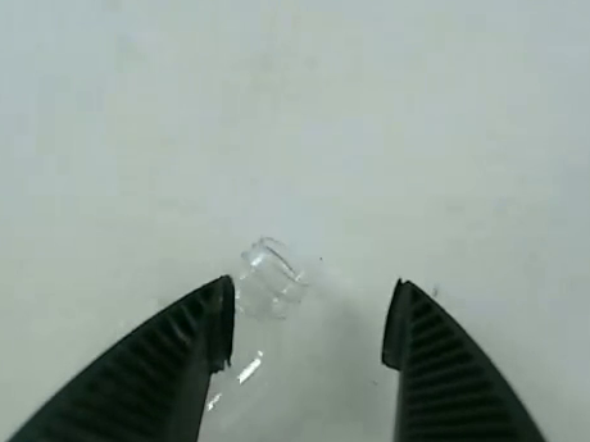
Query: Of the two, the spot at 480,48 and the spot at 175,172, which is closest to the camera?
Result: The spot at 480,48
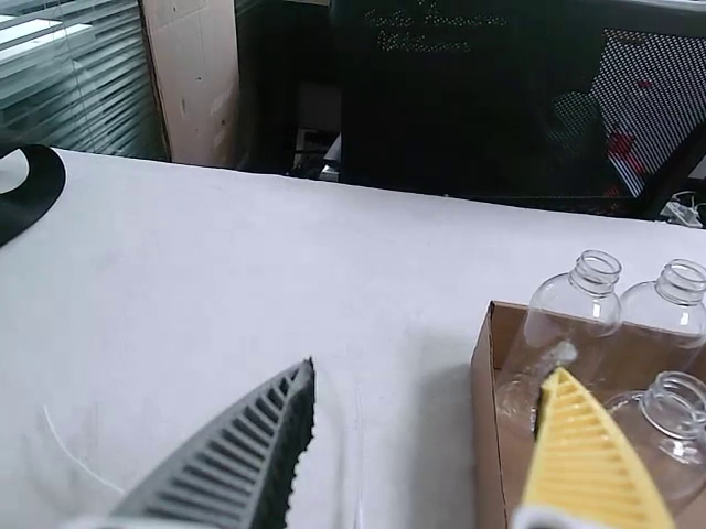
Query: Of the two, the spot at 513,198 and the spot at 378,23, which is closest to the camera?
Result: The spot at 378,23
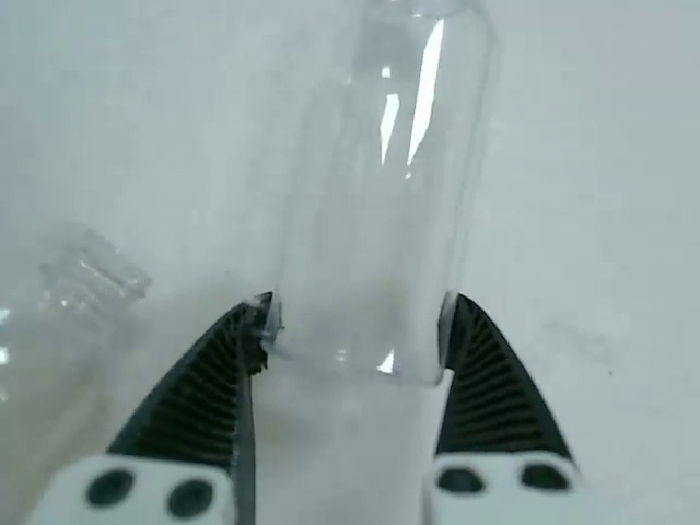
Query: Of the two, the spot at 458,430 and the spot at 172,203, which is closest to the camera?
Result: The spot at 458,430
